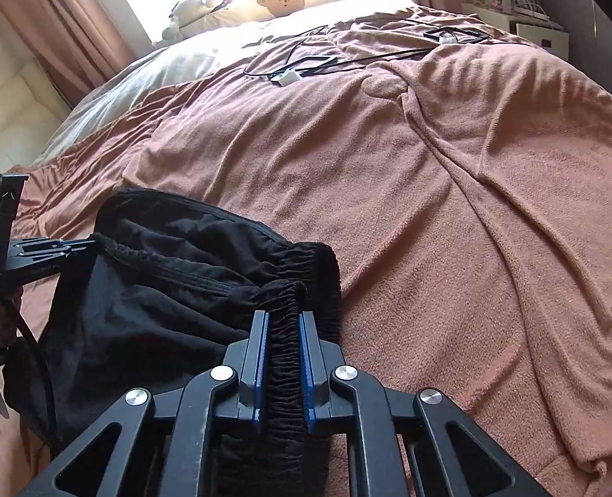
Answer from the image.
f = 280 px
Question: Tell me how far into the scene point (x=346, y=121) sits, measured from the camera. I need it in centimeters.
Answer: 24.3 centimeters.

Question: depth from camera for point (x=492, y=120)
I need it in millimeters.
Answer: 194 millimeters.

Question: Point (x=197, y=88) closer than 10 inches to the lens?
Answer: No.

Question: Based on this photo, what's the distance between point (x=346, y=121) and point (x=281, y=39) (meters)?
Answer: 0.526 meters.

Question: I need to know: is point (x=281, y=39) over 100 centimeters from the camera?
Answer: No.

